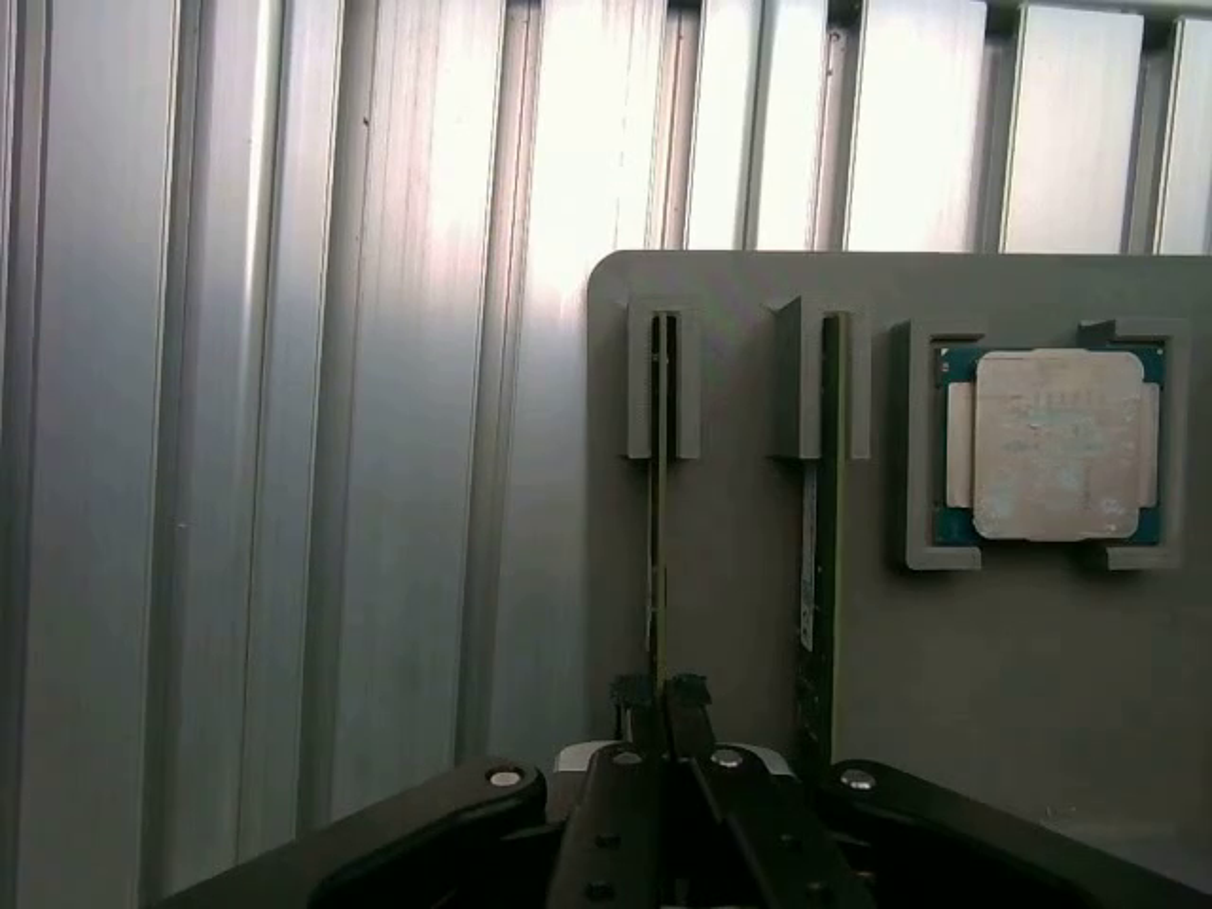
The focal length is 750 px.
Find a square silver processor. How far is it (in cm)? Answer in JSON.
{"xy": [1057, 421], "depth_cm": 16.7}
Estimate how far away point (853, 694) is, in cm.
18.2
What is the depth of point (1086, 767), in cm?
18.4
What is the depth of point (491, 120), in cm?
18.6
